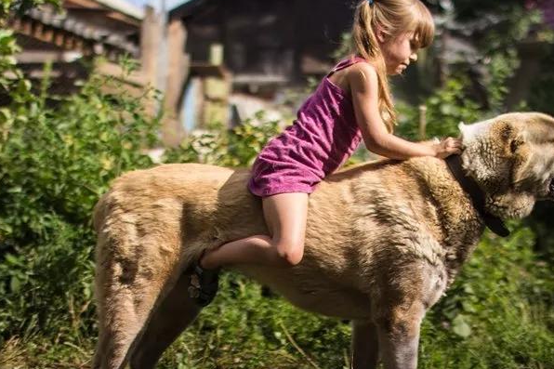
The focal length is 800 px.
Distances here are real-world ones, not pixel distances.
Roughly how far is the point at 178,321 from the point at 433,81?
19609 mm

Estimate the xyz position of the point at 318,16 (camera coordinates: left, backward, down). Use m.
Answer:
(-1.11, -21.54, -4.52)

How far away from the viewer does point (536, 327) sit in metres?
5.65

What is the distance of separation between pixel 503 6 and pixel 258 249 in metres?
14.3

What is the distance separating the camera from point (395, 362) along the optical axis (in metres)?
3.74

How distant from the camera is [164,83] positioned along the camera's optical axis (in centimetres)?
1073

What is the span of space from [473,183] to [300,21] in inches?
714

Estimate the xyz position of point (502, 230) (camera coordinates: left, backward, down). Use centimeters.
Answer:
(-113, -401, 23)

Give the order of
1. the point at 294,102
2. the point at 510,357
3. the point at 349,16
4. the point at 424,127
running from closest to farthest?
the point at 510,357, the point at 424,127, the point at 294,102, the point at 349,16

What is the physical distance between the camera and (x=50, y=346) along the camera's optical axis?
4991mm

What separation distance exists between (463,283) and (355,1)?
84.7 inches

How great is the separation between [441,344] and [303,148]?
1.96 metres

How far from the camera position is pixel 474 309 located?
5477 millimetres

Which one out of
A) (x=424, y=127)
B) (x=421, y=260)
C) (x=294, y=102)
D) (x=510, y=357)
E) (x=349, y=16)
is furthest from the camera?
(x=349, y=16)

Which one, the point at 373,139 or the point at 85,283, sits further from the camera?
the point at 85,283

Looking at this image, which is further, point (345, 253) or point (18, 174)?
point (18, 174)

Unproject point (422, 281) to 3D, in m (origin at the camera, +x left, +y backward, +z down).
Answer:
(-0.69, -3.77, 0.46)

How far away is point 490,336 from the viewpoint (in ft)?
17.5

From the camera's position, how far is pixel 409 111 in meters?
7.30

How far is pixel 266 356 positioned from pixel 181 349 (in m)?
0.53

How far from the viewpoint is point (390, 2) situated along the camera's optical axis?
13.2 ft

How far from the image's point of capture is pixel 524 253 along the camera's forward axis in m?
6.52

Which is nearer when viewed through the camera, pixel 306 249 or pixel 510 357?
pixel 306 249
